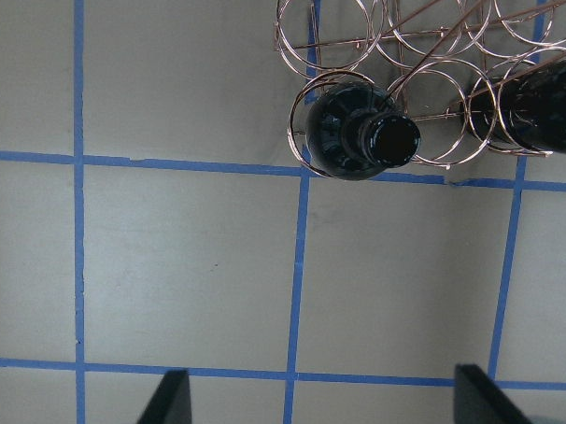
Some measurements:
point x=359, y=378 camera depth (centimeters) = 50.8
point x=455, y=346 distance from viewpoint (centimeters) = 50.3
point x=36, y=36 range from camera (centimeters) = 44.8
distance camera to point x=133, y=74 (centimeters) = 45.5
point x=524, y=388 distance to camera (centimeters) = 51.2
